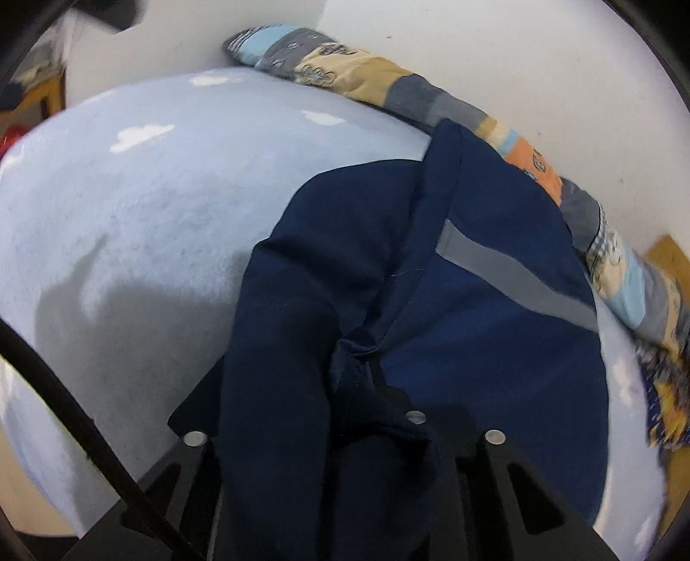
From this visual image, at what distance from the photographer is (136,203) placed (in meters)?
0.17

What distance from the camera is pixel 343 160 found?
0.30 m

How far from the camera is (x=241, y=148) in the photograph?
258mm

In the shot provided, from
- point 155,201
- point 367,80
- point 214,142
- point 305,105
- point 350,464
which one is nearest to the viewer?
point 350,464

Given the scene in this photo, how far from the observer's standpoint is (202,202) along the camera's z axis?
0.19 m

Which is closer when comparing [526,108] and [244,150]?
[244,150]

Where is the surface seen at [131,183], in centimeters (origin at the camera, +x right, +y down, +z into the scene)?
(-20.4, -11.0, 18.0)

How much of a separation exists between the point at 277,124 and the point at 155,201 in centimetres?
23.9

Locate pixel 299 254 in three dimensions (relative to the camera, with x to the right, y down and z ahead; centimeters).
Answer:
(-2.0, -2.0, 12.4)

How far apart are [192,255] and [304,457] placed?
0.15 meters

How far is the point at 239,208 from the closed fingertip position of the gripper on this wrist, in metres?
0.15

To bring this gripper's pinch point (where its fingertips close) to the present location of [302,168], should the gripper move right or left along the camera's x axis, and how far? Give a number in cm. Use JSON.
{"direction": "left", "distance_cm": 4.4}

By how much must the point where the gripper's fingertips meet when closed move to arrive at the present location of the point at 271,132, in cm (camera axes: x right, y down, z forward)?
(-9.6, -26.0, 17.5)

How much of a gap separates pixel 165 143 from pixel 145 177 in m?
0.09

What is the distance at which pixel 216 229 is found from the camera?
0.583 feet

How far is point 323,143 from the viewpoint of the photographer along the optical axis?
318 mm

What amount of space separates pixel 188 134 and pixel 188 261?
23.1 cm

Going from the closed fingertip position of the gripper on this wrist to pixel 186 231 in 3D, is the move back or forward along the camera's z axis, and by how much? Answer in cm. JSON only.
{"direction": "forward", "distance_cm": 3.8}

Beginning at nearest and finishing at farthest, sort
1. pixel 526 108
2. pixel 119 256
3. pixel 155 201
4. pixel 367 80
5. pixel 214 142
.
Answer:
pixel 119 256, pixel 155 201, pixel 214 142, pixel 367 80, pixel 526 108

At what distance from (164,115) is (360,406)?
479 mm

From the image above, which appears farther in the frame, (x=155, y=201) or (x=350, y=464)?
(x=155, y=201)

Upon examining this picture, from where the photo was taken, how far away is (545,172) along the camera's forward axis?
0.45 m

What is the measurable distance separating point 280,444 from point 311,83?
797 mm

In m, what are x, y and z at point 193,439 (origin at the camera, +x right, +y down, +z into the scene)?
(-0.044, 0.043, 0.062)

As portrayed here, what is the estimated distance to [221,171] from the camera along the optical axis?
221mm

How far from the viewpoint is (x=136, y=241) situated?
0.15 meters

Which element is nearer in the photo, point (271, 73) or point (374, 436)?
point (374, 436)
